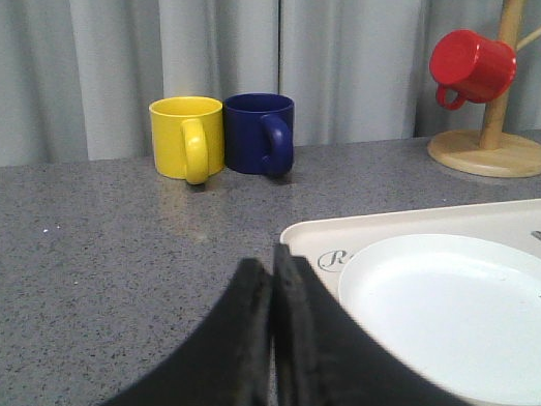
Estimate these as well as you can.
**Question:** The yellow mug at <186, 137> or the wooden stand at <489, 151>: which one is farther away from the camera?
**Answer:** wooden stand

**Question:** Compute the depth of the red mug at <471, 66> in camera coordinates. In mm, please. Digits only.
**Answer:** 546

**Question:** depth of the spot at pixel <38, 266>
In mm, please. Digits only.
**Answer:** 450

